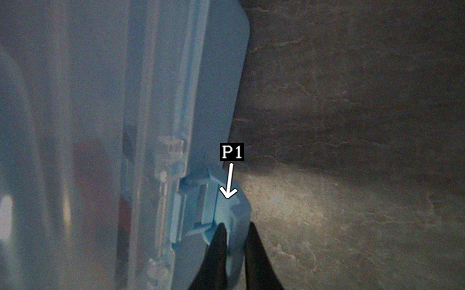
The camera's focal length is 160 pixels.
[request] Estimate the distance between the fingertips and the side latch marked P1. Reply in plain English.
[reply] 23 millimeters, roughly.
